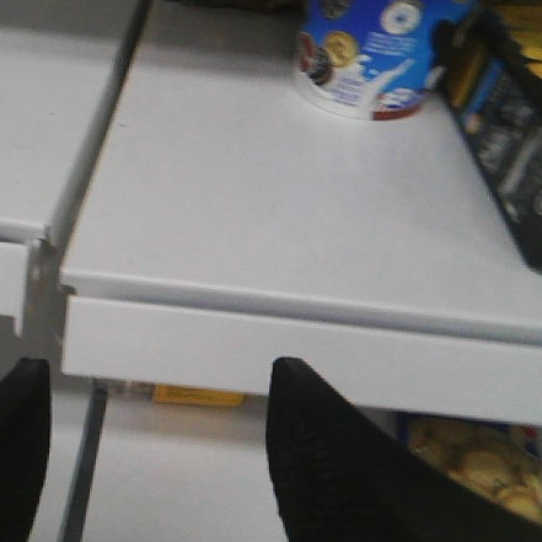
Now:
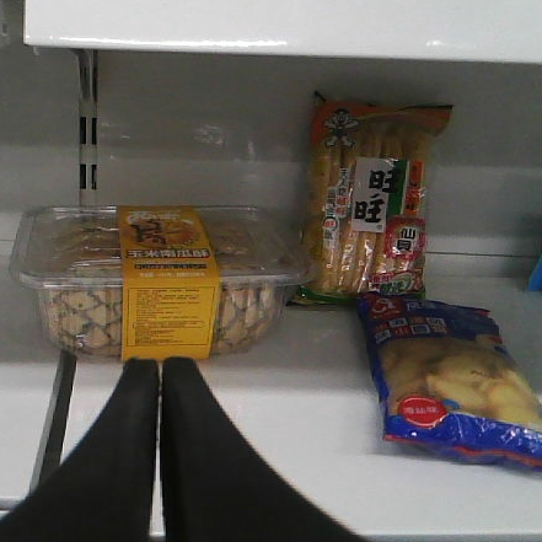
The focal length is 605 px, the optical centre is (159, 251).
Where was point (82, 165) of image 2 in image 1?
hidden
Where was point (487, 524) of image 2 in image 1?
out of view
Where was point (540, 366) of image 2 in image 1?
out of view
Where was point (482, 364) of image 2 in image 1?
[514, 474]
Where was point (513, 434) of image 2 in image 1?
out of view
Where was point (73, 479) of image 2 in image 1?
on the gripper
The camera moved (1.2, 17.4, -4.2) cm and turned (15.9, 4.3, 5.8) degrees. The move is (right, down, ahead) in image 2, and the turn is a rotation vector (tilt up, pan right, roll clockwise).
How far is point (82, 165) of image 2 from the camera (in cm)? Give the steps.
Same point in image 1: hidden, so can't triangulate
Depth ≈ 63.5 cm
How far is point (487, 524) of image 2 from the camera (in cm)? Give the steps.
Same point in image 1: out of view, so can't triangulate
Depth ≈ 36.1 cm
